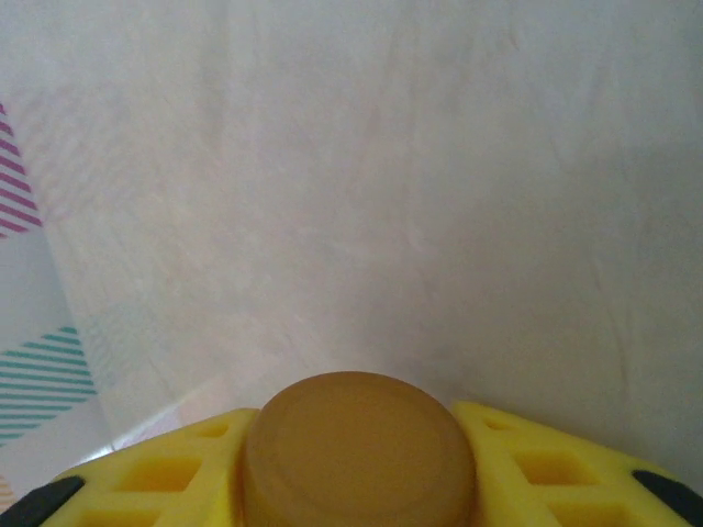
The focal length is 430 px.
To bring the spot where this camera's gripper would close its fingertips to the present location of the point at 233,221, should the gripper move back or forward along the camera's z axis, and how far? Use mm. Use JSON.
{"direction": "forward", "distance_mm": 35}

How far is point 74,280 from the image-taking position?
0.886ft

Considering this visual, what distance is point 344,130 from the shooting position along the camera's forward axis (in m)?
0.089

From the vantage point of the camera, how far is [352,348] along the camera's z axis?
115 millimetres

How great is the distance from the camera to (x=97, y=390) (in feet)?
1.167

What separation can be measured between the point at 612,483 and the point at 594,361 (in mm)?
20

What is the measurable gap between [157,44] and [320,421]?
110mm

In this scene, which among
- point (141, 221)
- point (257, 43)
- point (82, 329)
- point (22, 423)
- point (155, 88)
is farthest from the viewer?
point (22, 423)

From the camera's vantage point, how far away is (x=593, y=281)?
68mm

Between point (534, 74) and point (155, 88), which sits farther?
point (155, 88)

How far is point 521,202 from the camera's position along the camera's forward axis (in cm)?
7.1

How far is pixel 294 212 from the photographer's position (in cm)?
10.9

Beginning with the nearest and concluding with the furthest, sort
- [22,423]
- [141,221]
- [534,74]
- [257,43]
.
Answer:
[534,74] → [257,43] → [141,221] → [22,423]

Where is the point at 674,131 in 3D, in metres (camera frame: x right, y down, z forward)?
(0.042, -0.017, 0.055)

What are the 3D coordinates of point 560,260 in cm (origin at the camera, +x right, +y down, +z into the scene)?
(3.5, -0.1, 7.1)

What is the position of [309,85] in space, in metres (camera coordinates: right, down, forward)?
(-0.008, -0.038, 0.090)

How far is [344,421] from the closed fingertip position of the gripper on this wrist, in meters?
0.020

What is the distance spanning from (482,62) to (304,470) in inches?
2.73

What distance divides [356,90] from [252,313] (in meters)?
0.083

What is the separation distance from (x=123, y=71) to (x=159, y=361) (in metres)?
0.142

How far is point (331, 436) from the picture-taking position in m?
0.072

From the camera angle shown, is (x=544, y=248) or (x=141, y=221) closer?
(x=544, y=248)

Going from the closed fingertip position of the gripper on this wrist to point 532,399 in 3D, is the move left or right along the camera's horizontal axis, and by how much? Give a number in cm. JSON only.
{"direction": "right", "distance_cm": 3.5}

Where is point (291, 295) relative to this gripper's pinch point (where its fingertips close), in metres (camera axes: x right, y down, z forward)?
(-0.017, -0.026, 0.031)

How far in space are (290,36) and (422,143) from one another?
3.7cm

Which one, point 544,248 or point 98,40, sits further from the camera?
point 98,40

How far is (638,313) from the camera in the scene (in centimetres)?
6.6
